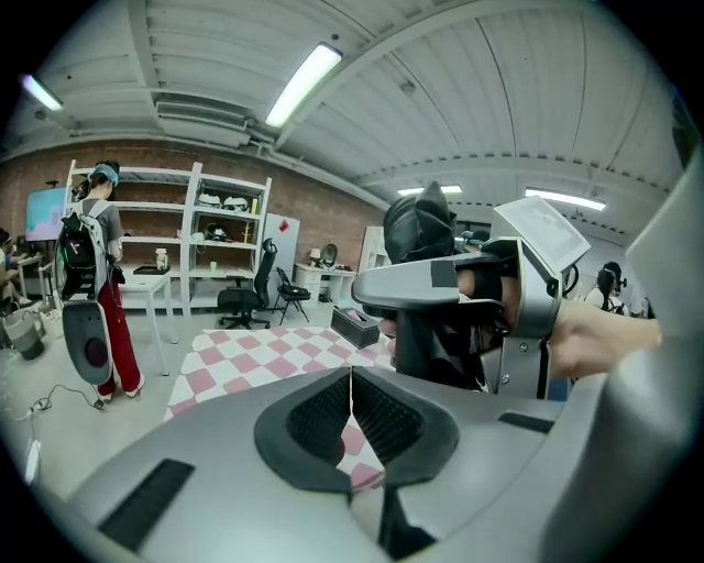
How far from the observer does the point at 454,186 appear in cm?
233.0

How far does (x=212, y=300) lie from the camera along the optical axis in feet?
6.907

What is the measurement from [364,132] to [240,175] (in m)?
2.196

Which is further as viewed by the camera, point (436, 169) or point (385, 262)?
point (385, 262)

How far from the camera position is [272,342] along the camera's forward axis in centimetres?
59.5

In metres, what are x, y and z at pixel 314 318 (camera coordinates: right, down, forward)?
(-0.641, 0.568, 2.802)

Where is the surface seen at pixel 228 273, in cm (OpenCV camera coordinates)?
(-175.7, -17.3, 207.7)

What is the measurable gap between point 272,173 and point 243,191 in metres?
0.689

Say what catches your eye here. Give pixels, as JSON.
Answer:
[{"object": "umbrella", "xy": [420, 227]}]

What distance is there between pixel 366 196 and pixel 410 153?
61.12 inches

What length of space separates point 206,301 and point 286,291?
125.1 centimetres

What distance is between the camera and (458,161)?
200.2cm

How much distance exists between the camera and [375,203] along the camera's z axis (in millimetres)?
4034

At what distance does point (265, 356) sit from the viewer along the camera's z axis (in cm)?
50.6

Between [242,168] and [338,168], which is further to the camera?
[338,168]

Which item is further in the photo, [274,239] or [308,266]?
[308,266]

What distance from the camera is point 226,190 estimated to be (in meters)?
2.220

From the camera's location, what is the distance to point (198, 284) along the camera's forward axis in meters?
2.278
